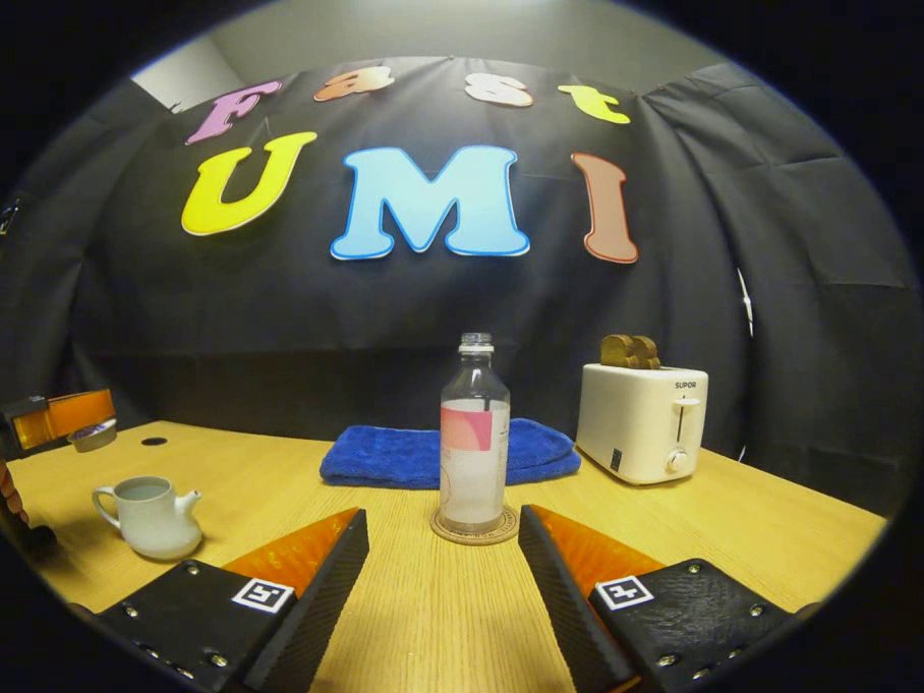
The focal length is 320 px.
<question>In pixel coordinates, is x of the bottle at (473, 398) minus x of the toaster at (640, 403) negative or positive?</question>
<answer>negative</answer>
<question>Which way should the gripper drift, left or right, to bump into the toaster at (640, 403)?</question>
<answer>right</answer>
